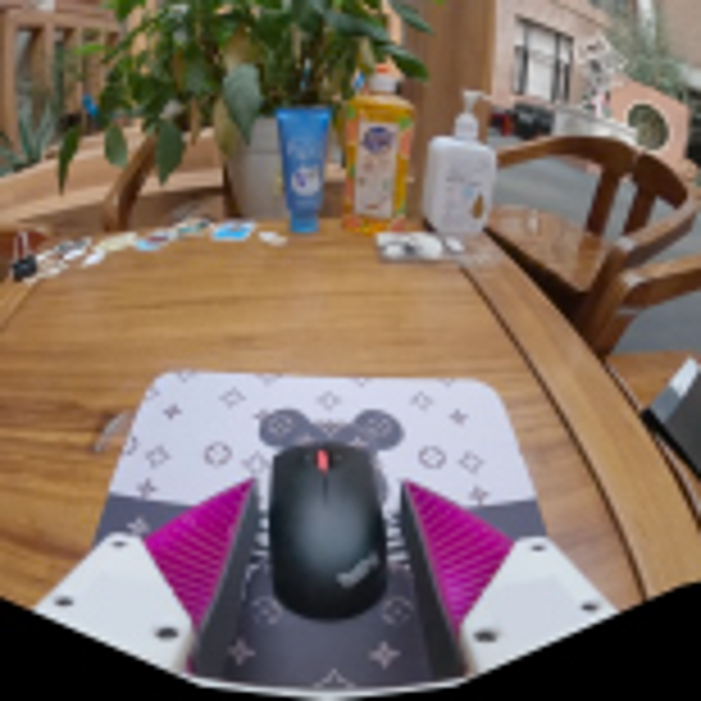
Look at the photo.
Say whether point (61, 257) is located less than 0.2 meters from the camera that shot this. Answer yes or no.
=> No
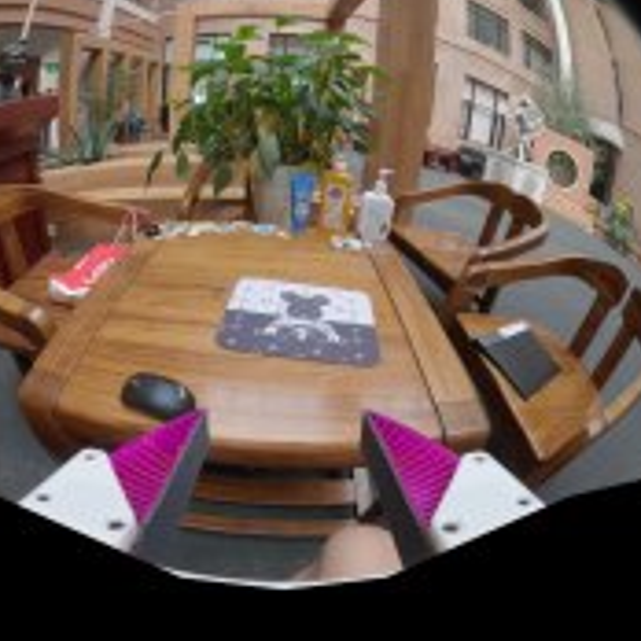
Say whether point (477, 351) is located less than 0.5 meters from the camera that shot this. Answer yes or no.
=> No
